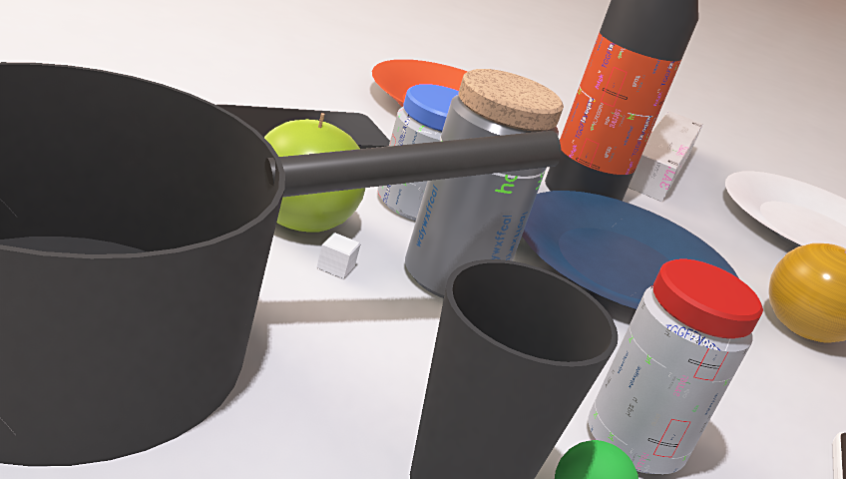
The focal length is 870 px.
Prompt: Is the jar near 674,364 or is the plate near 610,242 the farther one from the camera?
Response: the plate

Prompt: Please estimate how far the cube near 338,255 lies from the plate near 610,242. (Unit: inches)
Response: 10.6 inches

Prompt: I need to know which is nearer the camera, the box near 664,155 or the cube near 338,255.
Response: the cube

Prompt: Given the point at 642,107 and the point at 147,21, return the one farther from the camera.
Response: the point at 147,21

